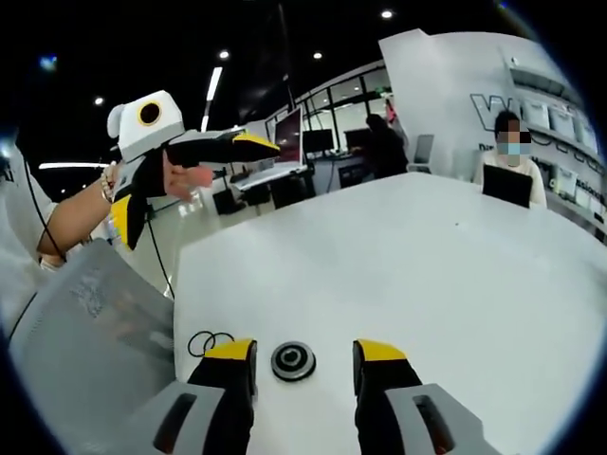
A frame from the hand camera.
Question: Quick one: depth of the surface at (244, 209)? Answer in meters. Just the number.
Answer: 3.680

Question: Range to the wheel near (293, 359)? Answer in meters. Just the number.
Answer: 0.165

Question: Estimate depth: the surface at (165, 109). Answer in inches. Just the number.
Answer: 5.3

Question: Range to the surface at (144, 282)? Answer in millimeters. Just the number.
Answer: 271

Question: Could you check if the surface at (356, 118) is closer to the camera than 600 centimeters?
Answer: Yes

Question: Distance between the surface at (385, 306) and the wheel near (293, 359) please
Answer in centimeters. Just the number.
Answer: 13.0

